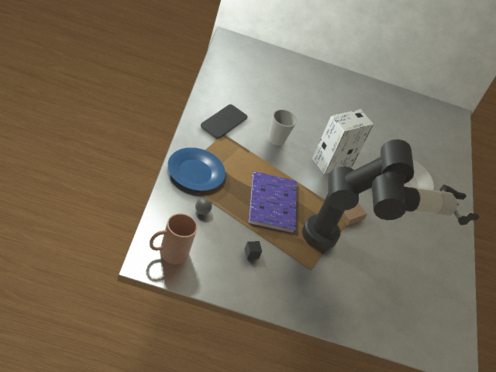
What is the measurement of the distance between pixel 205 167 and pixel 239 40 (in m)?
0.618

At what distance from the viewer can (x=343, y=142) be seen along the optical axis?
212.8 centimetres

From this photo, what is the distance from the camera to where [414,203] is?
5.896ft

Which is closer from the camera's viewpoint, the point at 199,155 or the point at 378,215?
the point at 378,215

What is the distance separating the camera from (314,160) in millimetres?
2231

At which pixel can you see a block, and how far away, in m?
(253, 249), 1.910 m

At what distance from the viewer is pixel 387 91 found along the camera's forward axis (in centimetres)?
255.9

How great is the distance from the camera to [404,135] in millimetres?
2422

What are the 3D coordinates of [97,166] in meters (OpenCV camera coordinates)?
(-0.612, -0.080, 3.153)

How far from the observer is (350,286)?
1.952 meters

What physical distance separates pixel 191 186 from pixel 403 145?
55.9 cm

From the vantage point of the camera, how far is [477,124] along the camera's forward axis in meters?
4.019

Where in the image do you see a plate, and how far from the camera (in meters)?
[196, 169], 2.083 meters

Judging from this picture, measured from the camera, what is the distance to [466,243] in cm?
216.3

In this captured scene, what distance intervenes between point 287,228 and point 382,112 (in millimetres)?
663

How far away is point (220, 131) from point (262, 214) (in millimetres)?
315

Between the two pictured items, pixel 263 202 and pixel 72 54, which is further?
pixel 72 54

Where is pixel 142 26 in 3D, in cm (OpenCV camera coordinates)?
(-52.5, -79.1, 385.6)
